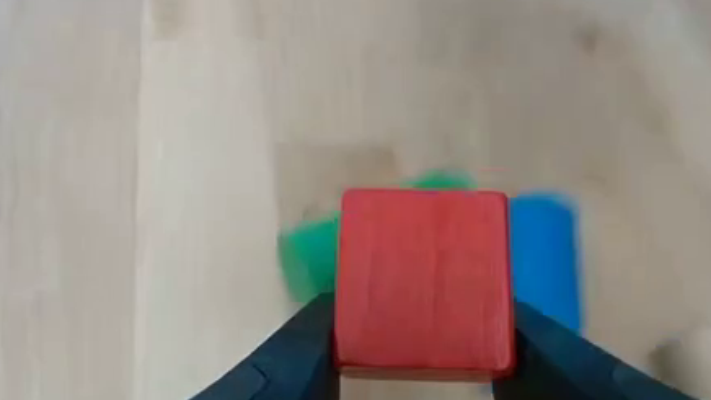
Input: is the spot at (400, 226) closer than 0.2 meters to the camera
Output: yes
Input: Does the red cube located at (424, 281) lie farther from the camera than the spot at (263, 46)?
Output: no
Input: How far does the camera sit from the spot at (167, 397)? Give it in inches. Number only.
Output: 5.8
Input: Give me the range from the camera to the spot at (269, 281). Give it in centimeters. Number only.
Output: 17.2
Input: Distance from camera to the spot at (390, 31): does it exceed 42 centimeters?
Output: no
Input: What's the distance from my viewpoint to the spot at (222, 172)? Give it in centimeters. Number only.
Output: 18.9
